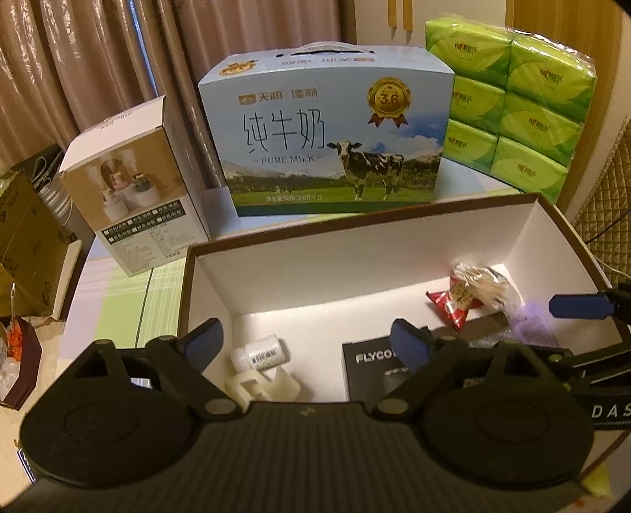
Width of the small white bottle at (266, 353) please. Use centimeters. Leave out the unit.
2.7
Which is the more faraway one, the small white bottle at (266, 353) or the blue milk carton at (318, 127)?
blue milk carton
